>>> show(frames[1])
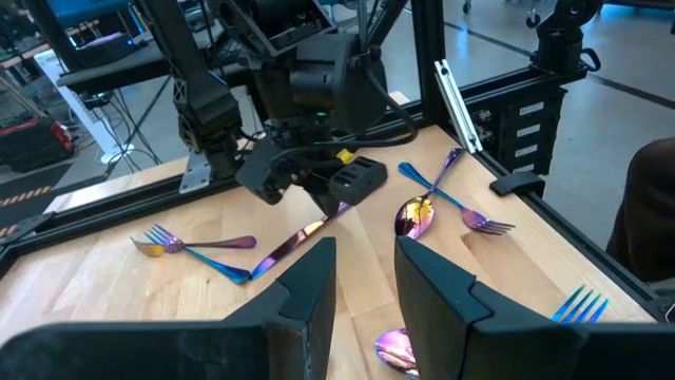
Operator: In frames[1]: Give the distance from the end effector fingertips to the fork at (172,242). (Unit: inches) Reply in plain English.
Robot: Distance is 17.5 inches.
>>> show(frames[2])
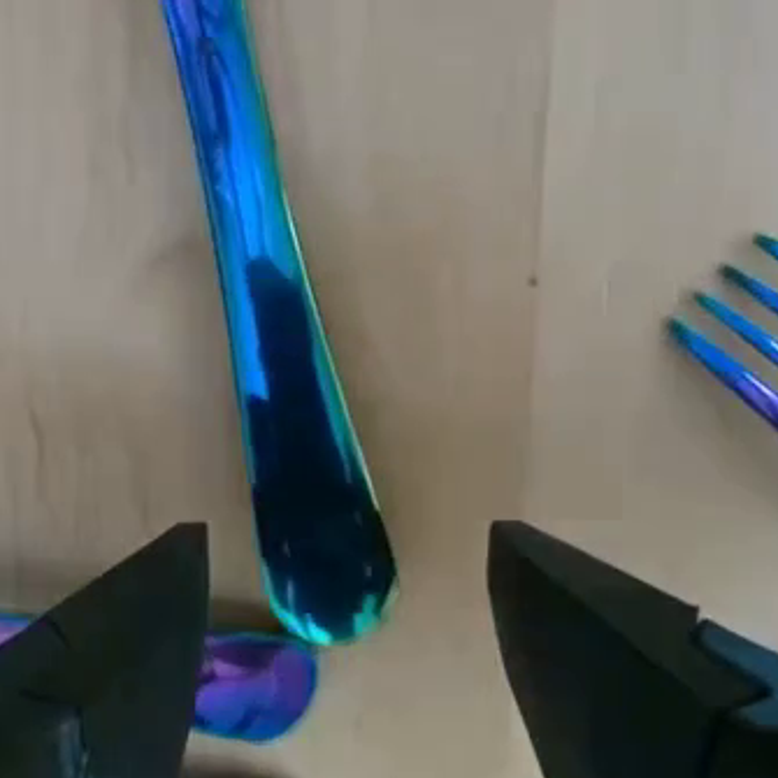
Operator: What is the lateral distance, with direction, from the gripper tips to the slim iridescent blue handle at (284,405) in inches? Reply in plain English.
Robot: Probably 0.5 inches left.
